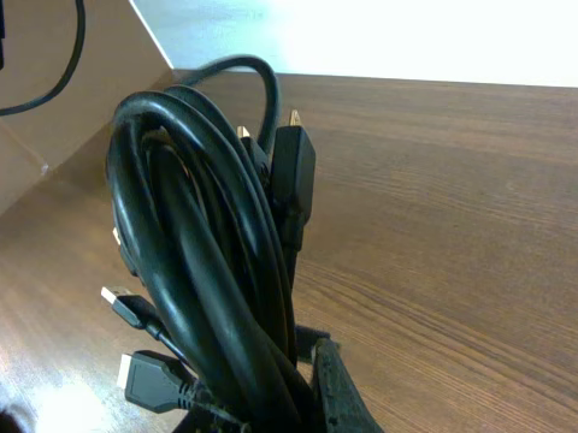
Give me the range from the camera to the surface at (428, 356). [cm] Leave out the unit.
37

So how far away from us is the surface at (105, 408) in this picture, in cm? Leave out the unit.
45

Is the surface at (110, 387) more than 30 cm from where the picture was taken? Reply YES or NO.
YES

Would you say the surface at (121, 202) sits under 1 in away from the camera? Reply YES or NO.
NO

